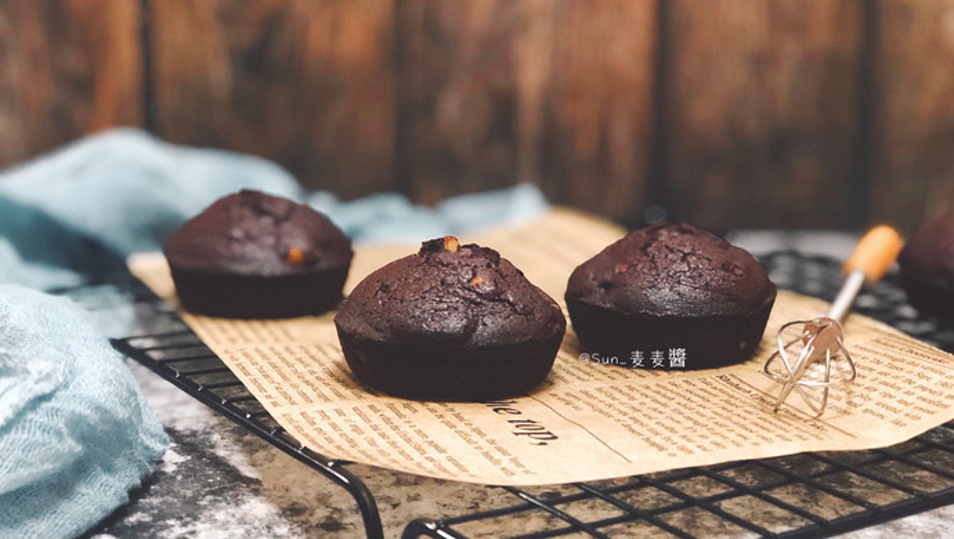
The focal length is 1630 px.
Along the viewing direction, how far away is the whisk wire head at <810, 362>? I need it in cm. 56.3 centimetres.
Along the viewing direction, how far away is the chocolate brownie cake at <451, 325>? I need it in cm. 52.8 centimetres.
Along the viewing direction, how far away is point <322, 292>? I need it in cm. 64.6 centimetres.
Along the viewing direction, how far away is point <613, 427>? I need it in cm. 50.2 centimetres.
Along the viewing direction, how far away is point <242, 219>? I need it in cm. 64.4 centimetres.
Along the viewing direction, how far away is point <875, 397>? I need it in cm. 52.6 centimetres.
